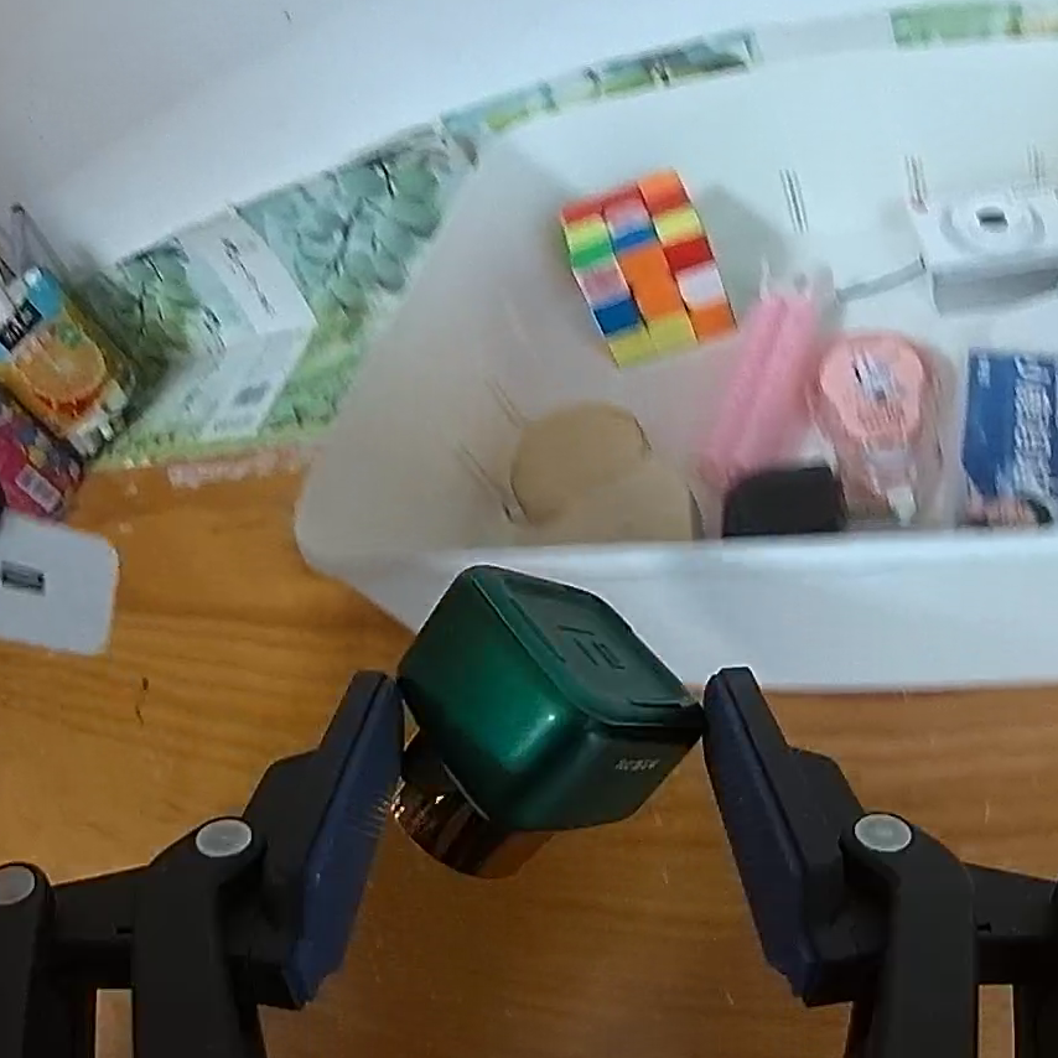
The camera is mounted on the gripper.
<question>What's the grasp width for the cube at (637,243)?</question>
<answer>0.055 m</answer>
